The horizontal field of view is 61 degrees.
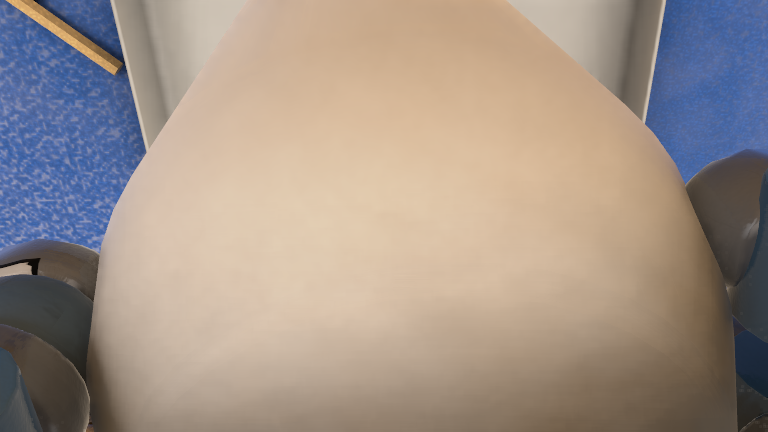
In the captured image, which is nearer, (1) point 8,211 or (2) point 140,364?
(2) point 140,364

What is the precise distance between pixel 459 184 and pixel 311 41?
39 millimetres

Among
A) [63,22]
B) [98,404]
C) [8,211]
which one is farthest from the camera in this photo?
[8,211]

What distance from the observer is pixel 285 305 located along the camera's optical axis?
0.07m

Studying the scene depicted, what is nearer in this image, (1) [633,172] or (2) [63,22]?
(1) [633,172]

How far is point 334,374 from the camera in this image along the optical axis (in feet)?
0.22

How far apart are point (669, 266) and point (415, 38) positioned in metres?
0.05

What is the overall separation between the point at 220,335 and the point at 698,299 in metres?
0.06

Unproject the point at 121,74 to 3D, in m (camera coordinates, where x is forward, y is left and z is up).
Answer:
(0.473, 0.192, 0.104)

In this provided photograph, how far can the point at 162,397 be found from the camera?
0.232 feet

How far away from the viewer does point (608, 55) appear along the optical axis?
455mm

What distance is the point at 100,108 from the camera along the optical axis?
48.6 centimetres

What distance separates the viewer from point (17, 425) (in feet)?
0.24

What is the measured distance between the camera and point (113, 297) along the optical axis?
85mm

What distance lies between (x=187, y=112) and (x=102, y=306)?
31mm

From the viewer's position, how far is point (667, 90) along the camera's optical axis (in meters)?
0.47

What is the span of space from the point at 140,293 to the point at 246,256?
0.02 m

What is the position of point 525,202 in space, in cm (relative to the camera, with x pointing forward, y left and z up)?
(7.2, -1.6, 0.2)

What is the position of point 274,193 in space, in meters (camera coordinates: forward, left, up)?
(0.075, 0.013, 0.003)

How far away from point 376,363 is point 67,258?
0.204 ft

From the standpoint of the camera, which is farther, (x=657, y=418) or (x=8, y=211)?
(x=8, y=211)

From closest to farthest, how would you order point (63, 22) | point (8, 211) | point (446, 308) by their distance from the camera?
1. point (446, 308)
2. point (63, 22)
3. point (8, 211)

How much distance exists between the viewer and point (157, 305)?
0.251 feet
